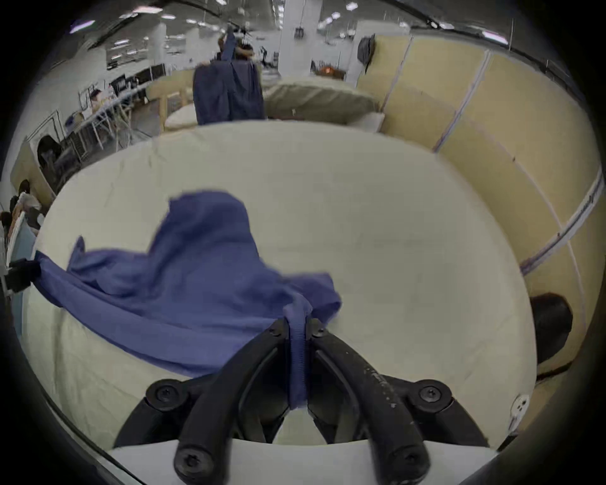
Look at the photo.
Operator: Please compute the straight-line distance between the point at column 249, row 246 and the point at column 397, row 122. Answer in cm.
Robot: Roughly 189.5 cm.
Operator: how about the point at column 249, row 246, is it farther than 51 cm from the camera
True or false?
Robot: False.
Operator: So how far is the point at column 377, row 362 from the point at column 159, row 148 in cm?
Robot: Roughly 72.5 cm.
Operator: Is the camera more than 80 cm away from the point at column 159, row 148? True or false?
Robot: False.
Operator: What distance separates the point at column 383, row 248 from the camera in cm?
Robot: Roughly 27.1 cm.
Operator: How far away from the viewer does the point at column 397, row 122 sit in cm?
Robot: Roughly 133.0 cm.
